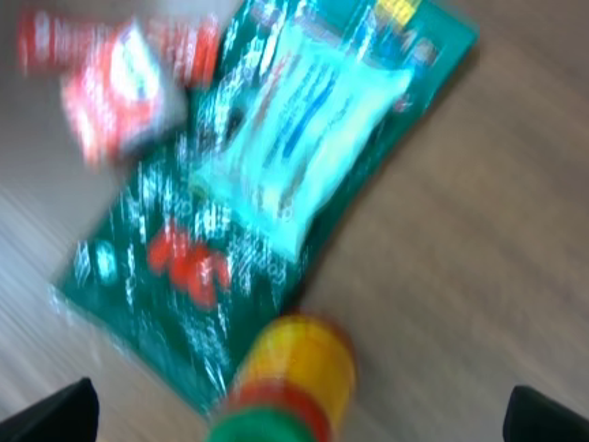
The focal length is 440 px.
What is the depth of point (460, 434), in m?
0.28
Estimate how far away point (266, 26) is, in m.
0.27
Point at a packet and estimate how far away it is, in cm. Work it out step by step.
Pixel: (124, 104)
Edge pixels: (91, 54), (143, 142)
Size in the image = sqrt((143 - 91)**2 + (142 - 54)**2) = 102 px
Actual size ~ 6.0 cm
Depth = focal length * actual size / size in the image = 440 * 6.0 / 102 = 25.9 cm
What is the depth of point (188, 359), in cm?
28.5
